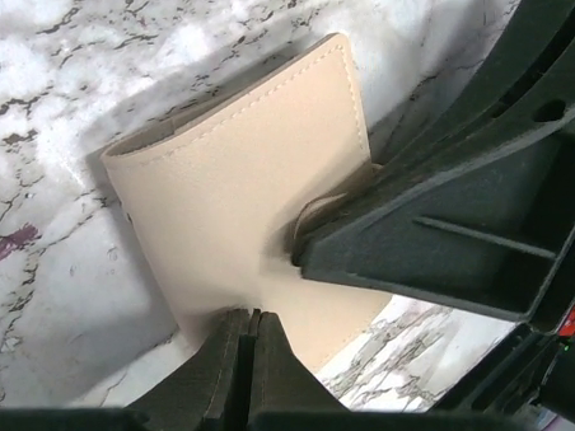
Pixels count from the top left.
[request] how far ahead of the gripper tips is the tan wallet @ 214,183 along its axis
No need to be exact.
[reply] 1 cm or so.
